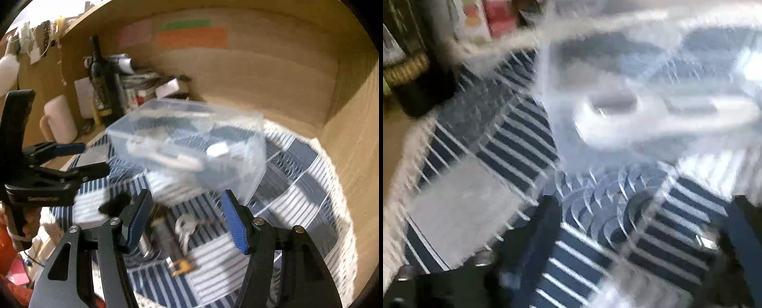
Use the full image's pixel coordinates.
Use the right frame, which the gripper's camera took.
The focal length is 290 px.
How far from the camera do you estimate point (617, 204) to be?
0.615 feet

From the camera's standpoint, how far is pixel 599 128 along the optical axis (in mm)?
168

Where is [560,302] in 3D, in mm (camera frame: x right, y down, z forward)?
(-11, 85, 152)

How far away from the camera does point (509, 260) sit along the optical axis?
0.268 feet

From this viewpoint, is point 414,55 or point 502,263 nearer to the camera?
point 502,263

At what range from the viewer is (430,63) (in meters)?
0.25

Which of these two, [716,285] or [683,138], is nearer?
[716,285]

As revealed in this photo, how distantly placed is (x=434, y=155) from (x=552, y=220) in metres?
0.17

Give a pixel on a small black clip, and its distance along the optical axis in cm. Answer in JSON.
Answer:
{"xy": [716, 275], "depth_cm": 13.3}

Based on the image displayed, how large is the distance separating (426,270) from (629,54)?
274 millimetres

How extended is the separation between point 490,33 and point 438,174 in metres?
0.16

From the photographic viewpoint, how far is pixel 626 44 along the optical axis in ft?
1.01

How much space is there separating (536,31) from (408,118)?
171mm

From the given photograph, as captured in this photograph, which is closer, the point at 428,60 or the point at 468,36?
the point at 428,60

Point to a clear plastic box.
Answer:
(692, 70)

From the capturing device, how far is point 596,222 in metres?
0.18

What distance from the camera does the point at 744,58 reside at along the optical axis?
27.7 cm

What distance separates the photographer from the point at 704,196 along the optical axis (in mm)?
180

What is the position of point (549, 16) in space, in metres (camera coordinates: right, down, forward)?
(-0.023, -0.110, 0.219)
